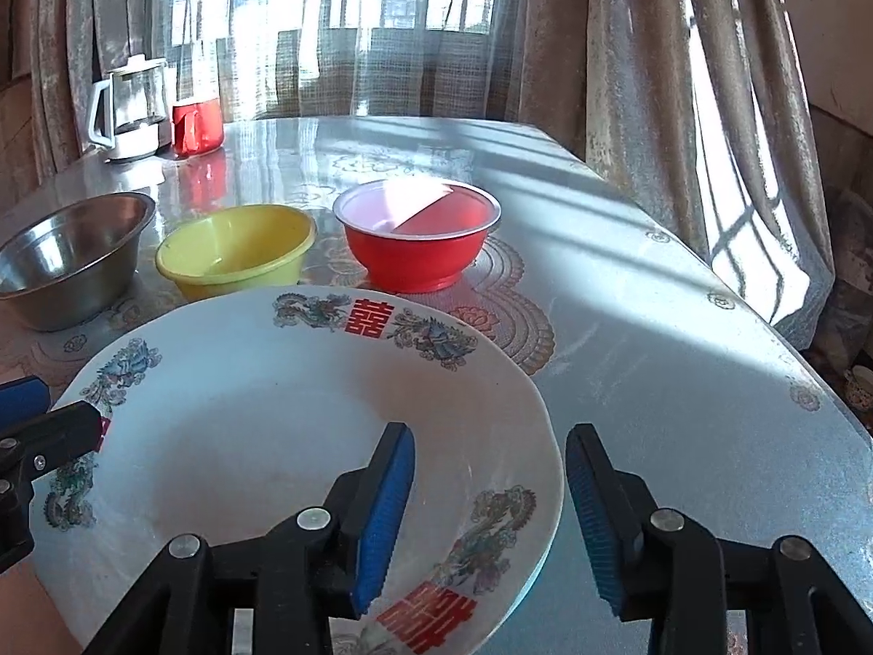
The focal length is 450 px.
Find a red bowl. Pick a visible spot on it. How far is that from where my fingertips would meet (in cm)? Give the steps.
Where the fingertips would meet: pixel (493, 438), depth ≈ 12.9 cm
Red bowl: pixel (396, 214), depth ≈ 34.8 cm
Forward = object depth - fingertip depth = 34.8 - 12.9 = 21.9 cm
Right of the fingertips ≈ -7.6 cm
Down from the fingertips ≈ -11.7 cm
Straight-line distance = sqrt(forward^2 + right^2 + down^2) = sqrt(21.9^2 + (-7.6)^2 + (-11.7)^2) = 26.0 cm
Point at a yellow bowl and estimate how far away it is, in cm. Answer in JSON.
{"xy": [242, 247], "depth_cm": 30.6}
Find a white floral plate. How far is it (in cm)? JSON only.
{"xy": [238, 405], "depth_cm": 17.8}
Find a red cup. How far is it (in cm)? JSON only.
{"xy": [198, 122], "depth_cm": 52.2}
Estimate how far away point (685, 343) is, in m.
0.294
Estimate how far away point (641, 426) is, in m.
0.226
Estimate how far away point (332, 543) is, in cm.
7.1
